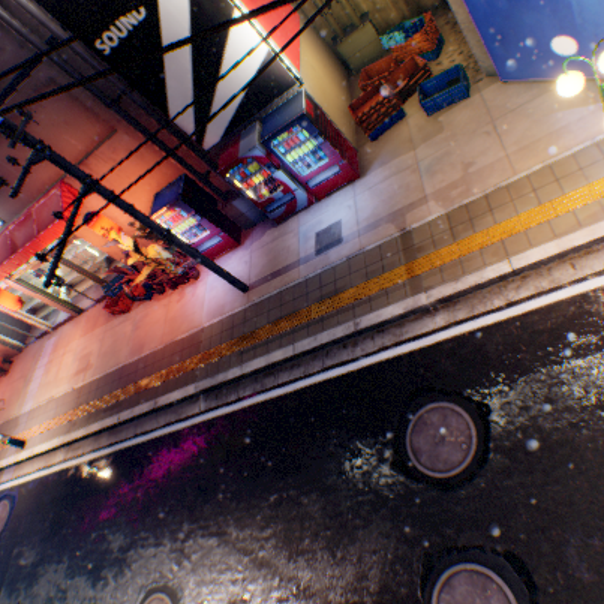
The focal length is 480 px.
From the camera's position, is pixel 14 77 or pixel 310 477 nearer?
pixel 310 477

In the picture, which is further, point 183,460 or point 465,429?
point 183,460

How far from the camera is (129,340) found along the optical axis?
13508 mm

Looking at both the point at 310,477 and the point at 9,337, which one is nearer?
the point at 310,477

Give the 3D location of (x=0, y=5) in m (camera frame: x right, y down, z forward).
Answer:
(-5.36, -5.29, 8.12)

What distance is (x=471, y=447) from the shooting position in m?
6.67

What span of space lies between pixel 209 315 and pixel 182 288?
6.16ft

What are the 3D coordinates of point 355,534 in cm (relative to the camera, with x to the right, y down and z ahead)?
(77, 332, 713)

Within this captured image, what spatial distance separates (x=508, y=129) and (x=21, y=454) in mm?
15385

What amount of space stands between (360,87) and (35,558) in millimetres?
13876

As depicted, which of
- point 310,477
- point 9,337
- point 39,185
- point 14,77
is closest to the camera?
point 310,477

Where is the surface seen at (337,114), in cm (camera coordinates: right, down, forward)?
(82, -431, 1074)

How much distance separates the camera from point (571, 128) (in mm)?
7689

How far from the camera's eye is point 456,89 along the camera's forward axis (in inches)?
368

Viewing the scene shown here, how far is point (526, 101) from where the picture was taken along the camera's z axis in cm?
852

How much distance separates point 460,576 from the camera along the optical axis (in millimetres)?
6075

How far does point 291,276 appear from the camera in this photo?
34.0ft

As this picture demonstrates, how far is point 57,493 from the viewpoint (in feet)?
41.1

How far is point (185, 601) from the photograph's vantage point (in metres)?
8.47

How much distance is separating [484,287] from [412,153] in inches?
142

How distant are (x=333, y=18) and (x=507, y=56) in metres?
5.03

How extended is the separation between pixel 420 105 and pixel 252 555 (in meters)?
8.98

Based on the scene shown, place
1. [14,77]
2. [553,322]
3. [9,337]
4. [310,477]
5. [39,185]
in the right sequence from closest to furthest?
[553,322] < [310,477] < [14,77] < [39,185] < [9,337]
